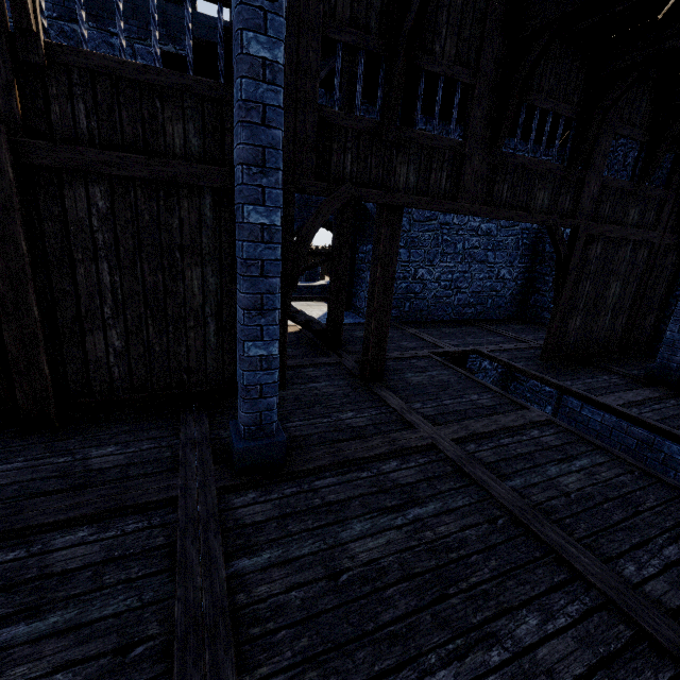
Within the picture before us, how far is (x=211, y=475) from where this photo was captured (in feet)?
11.5

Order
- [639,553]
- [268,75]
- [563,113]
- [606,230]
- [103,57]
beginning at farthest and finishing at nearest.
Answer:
[606,230]
[563,113]
[103,57]
[639,553]
[268,75]

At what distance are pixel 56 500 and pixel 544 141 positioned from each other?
27.6 feet

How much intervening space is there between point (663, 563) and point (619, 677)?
1.35 meters

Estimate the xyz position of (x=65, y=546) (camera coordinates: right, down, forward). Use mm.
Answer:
(-2157, 1623, 2670)

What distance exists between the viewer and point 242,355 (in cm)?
329

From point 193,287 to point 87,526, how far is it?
275 centimetres

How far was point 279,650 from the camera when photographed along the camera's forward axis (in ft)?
6.91

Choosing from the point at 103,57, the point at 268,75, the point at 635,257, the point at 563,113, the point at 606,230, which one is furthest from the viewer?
the point at 635,257

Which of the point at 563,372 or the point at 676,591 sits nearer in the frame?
the point at 676,591

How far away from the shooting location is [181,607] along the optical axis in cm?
227

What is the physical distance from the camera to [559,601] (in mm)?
2537

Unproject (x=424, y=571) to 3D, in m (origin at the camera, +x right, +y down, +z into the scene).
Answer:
(0.67, 1.84, 2.71)

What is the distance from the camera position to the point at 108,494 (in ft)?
10.3

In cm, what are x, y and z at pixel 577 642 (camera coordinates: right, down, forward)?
(159, 203, 228)

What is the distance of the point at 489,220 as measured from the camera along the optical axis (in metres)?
11.3

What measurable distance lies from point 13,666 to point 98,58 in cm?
497

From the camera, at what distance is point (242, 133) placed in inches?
108

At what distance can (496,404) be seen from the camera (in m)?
5.73

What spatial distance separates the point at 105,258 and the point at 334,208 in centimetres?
291

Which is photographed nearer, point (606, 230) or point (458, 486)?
point (458, 486)

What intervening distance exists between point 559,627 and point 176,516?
307 centimetres

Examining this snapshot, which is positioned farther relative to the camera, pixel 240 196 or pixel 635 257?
pixel 635 257
